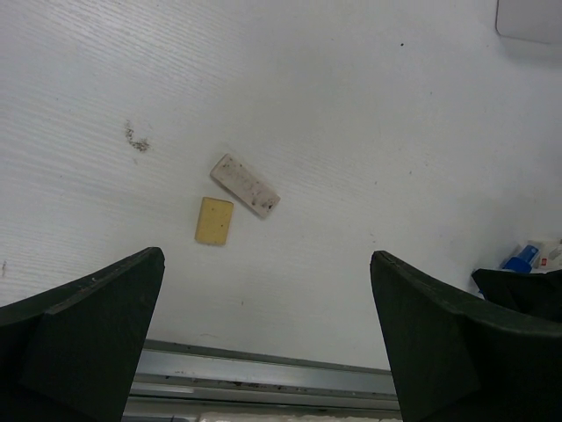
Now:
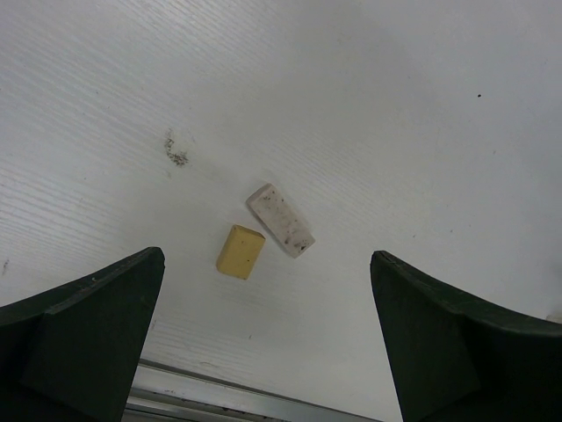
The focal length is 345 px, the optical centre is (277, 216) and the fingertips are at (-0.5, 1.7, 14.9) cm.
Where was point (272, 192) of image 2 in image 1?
[229, 159]
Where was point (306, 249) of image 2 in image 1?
[274, 207]
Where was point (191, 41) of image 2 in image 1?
[131, 41]
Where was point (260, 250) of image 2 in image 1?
[231, 215]
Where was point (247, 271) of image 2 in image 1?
[223, 236]
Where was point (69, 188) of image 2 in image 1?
[48, 187]
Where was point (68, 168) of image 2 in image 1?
[43, 169]
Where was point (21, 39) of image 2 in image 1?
out of view
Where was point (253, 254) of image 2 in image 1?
[224, 219]
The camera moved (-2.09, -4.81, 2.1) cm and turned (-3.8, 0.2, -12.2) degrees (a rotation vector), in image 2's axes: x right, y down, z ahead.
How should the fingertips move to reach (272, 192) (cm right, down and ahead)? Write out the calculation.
Match in image 1: (229, 159)
Lens distortion: small
Without the rotation = (229, 159) rotated by (3.8, -0.2, 12.2) degrees = (243, 126)
Shift in y = 126 - 192 = -66 px
Pixels from centre = 126 - 216 = -90 px
Depth = (focal length * move down - pixels from centre * move ahead) / shift = (345 * (-4.81) - (-90) * 2.1) / (-66) = (-1659.45 - (-189)) / (-66) = -1470.45 / (-66) = 22.3 cm
Right of the camera = (x - centre x) * depth / focal length = (272 - 277) * 22.3 / 345 = -0.3 cm
Down from the camera = (y - centre y) * depth / focal length = (192 - 216) * 22.3 / 345 = -1.6 cm
Offset = (right, down, depth) - fingertips = (-0.3, -1.6, 22.3) - (-0.5, 1.7, 14.9) = (0.2, -3.3, 7.4) cm
Between the fingers? no
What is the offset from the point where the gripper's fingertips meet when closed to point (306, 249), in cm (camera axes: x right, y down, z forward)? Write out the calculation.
Match in image 1: (274, 207)
Lens distortion: small
Without the rotation = (274, 207) rotated by (3.8, -0.2, 12.2) degrees = (277, 184)
Shift in y = 184 - 249 = -65 px
Pixels from centre = 184 - 216 = -32 px
Depth = (focal length * move down - pixels from centre * move ahead) / shift = (345 * (-4.81) - (-32) * 2.1) / (-65) = (-1659.45 - (-67.2)) / (-65) = -1592.25 / (-65) = 24.5 cm
Right of the camera = (x - centre x) * depth / focal length = (306 - 277) * 24.5 / 345 = 2.1 cm
Down from the camera = (y - centre y) * depth / focal length = (249 - 216) * 24.5 / 345 = 2.3 cm
Offset = (right, down, depth) - fingertips = (2.1, 2.3, 24.5) - (-0.5, 1.7, 14.9) = (2.6, 0.6, 9.6) cm
Between the fingers? no
